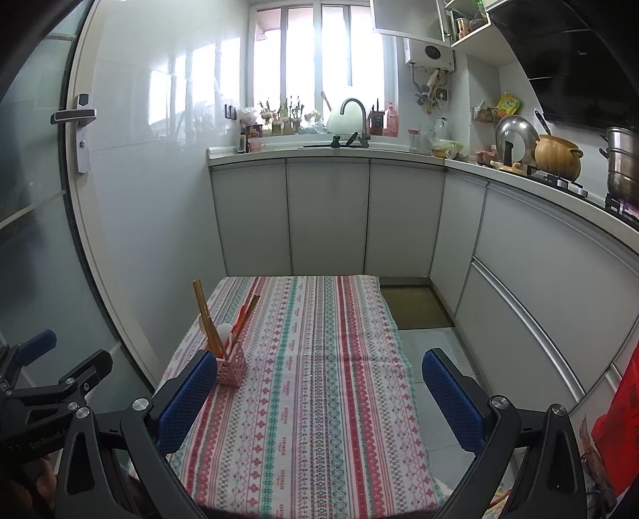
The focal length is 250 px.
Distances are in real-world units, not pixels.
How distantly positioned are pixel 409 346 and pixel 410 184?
79.5 centimetres

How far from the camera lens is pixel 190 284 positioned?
3.256 feet

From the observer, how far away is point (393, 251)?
4.333 ft

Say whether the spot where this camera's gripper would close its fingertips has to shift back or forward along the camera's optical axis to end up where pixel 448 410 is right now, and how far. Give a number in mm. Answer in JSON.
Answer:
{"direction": "back", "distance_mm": 46}

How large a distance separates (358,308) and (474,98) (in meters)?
1.508

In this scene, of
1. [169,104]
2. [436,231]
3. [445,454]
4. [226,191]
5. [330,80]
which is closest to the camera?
[445,454]

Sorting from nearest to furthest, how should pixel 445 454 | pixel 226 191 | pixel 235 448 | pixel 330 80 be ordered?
pixel 235 448 < pixel 445 454 < pixel 226 191 < pixel 330 80

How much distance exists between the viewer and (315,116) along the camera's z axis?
1477 millimetres

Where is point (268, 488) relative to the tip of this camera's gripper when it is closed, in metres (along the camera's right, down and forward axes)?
(-0.093, 0.329, 0.181)

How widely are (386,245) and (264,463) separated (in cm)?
117.8

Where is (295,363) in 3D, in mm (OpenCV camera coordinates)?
(-62, 202, 576)

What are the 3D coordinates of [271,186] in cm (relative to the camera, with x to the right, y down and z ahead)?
(-24.8, -46.9, 115.2)

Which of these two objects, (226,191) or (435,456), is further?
(226,191)

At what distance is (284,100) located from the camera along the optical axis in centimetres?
144.9

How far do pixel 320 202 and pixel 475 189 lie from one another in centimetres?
73.7

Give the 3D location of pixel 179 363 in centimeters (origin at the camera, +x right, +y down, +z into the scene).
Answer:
(-37.2, 22.0, 54.7)

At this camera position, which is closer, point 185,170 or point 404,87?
point 185,170

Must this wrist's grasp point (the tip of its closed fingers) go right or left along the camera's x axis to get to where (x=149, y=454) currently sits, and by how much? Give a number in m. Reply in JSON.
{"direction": "left", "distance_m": 0.051}

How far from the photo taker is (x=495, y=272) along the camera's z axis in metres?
0.742

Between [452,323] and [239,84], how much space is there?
2.079 meters

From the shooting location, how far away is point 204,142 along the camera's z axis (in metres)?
0.984

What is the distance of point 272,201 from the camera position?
46.88 inches

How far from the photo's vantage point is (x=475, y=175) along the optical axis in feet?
2.644

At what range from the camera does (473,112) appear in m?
1.042

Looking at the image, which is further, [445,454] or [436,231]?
[436,231]

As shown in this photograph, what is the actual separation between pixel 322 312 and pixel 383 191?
29.25 inches

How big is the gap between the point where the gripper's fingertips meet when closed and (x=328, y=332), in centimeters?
56.0
